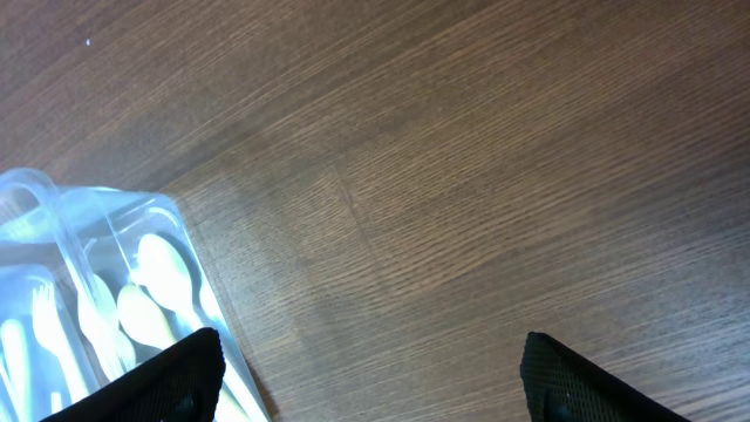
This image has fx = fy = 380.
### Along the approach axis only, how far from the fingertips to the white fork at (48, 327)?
169mm

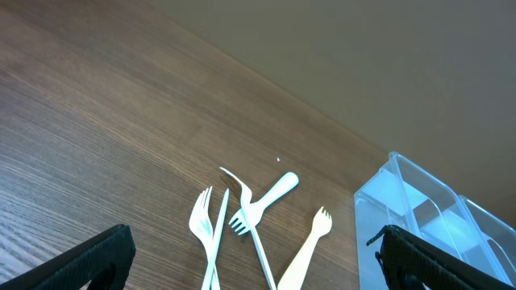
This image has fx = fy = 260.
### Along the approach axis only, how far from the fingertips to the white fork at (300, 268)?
131mm

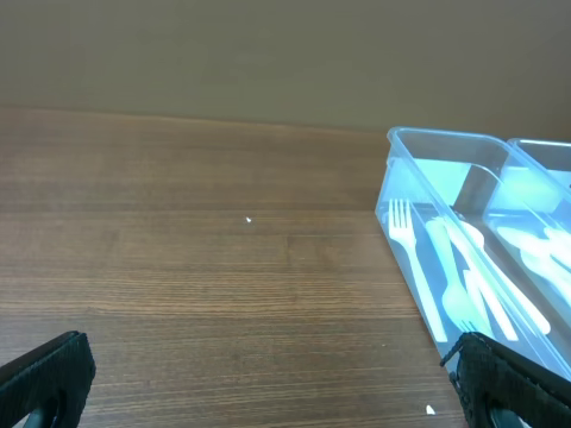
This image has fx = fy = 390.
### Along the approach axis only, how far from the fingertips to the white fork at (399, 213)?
287mm

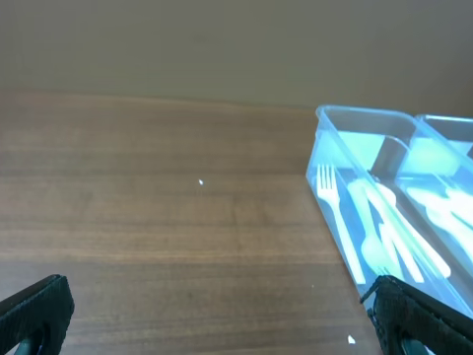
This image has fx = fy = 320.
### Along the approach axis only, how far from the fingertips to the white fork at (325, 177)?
287mm

